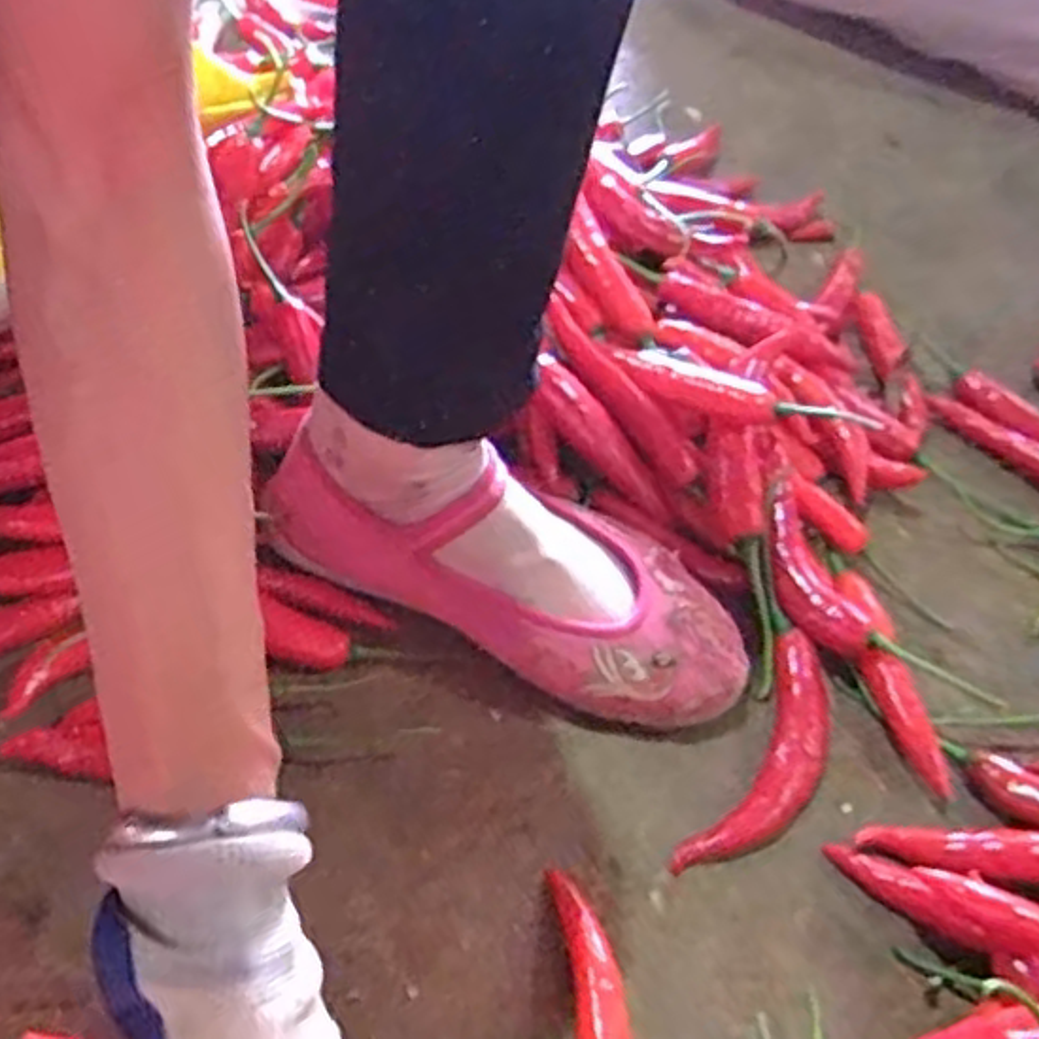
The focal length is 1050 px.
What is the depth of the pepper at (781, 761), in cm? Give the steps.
Endpoints: (799, 629), (679, 873)
True size ≈ 11.5 cm
Apparent size = √((799 - 679)² + (873 - 629)²) = 272 px
Distance from the camera = focal length × true size / apparent size = 1050 × 11.5 / 272 = 44.4 cm
